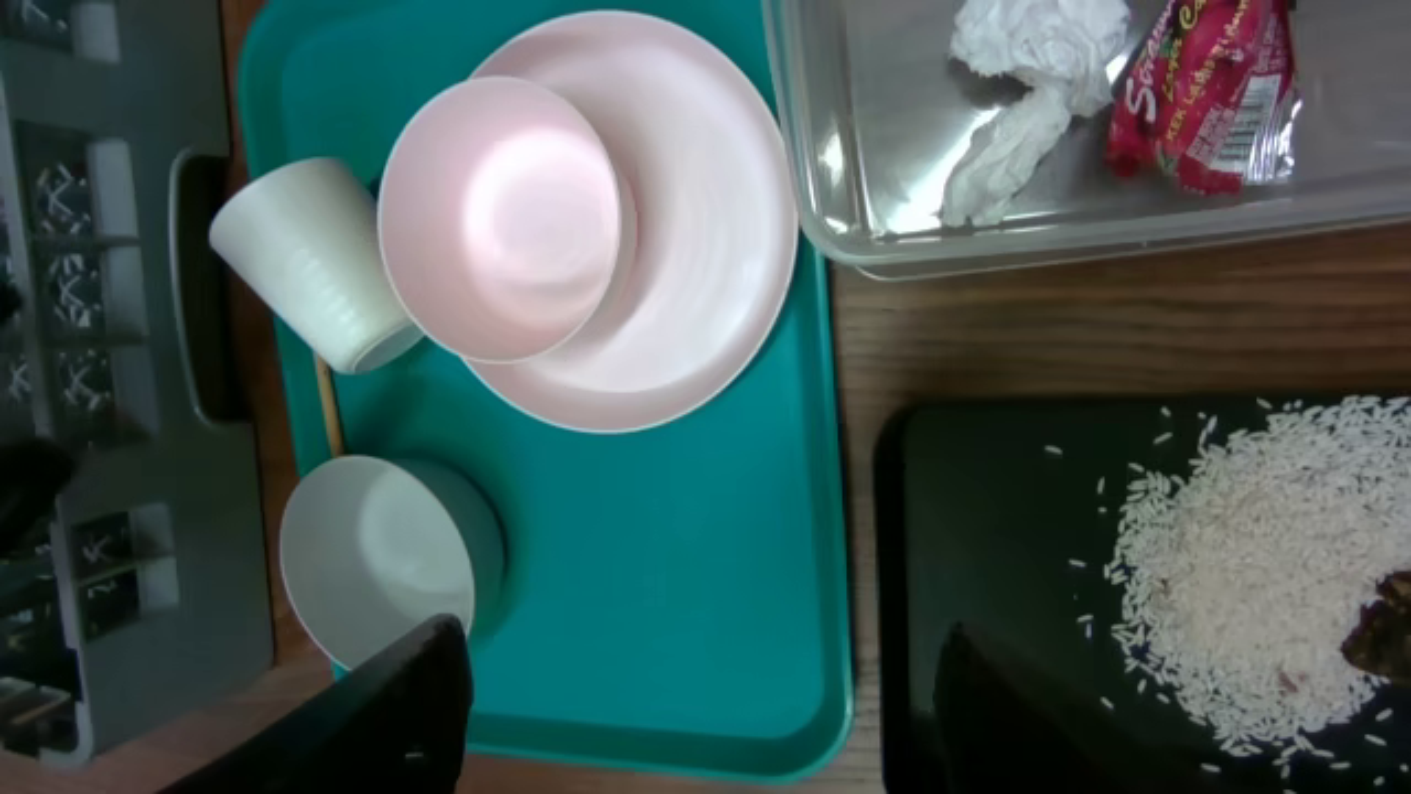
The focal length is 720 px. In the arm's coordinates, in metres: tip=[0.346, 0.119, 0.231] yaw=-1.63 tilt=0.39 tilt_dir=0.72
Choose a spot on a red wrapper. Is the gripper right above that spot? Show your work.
Red wrapper: pixel (1207, 98)
Spot straight below the gripper: (850, 394)
Gap right in the image ~ 0.118 m
Gap up in the image ~ 0.111 m
Image right, in the arm's axes = (cos(yaw), sin(yaw)) = (cos(-1.63), sin(-1.63)) = (-0.059, -0.998)
Image up, in the arm's axes = (-sin(yaw), cos(yaw)) = (0.998, -0.059)
Move = gap right * image right + gap up * image up = 0.118 * (-0.059, -0.998) + 0.111 * (0.998, -0.059) = (0.104, -0.124) m
Target = tip + move = (0.346, 0.119) + (0.104, -0.124) = (0.450, -0.005) m
Distance to move = sqrt(0.104**2 + (-0.124)**2) = 0.162 m
Lined up (within 0.02 m)? 0.162 >= 0.02, so no
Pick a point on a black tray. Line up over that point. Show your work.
Black tray: pixel (986, 503)
Spot straight below the gripper: (850, 394)
Gap right in the image ~ 0.061 m
Gap up in the image ~ -0.045 m
Image right, in the arm's axes = (cos(yaw), sin(yaw)) = (cos(-1.63), sin(-1.63)) = (-0.059, -0.998)
Image up, in the arm's axes = (-sin(yaw), cos(yaw)) = (0.998, -0.059)
Move = gap right * image right + gap up * image up = 0.061 * (-0.059, -0.998) + (-0.045) * (0.998, -0.059) = (-0.049, -0.058) m
Target = tip + move = (0.346, 0.119) + (-0.049, -0.058) = (0.297, 0.061) m
Distance to move = sqrt((-0.049)**2 + (-0.058)**2) = 0.076 m
Lined up before moving (within 0.02 m)? 0.076 >= 0.02, so no
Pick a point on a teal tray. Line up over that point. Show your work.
Teal tray: pixel (664, 658)
Spot straight below the gripper: (850, 394)
Gap right in the image ~ -0.088 m
Gap up in the image ~ -0.142 m
Image right, in the arm's axes = (cos(yaw), sin(yaw)) = (cos(-1.63), sin(-1.63)) = (-0.059, -0.998)
Image up, in the arm's axes = (-sin(yaw), cos(yaw)) = (0.998, -0.059)
Move = gap right * image right + gap up * image up = -0.088 * (-0.059, -0.998) + (-0.142) * (0.998, -0.059) = (-0.137, 0.096) m
Target = tip + move = (0.346, 0.119) + (-0.137, 0.096) = (0.209, 0.215) m
Distance to move = sqrt((-0.137)**2 + 0.096**2) = 0.167 m
Lined up before moving (within 0.02 m)? 0.167 >= 0.02, so no
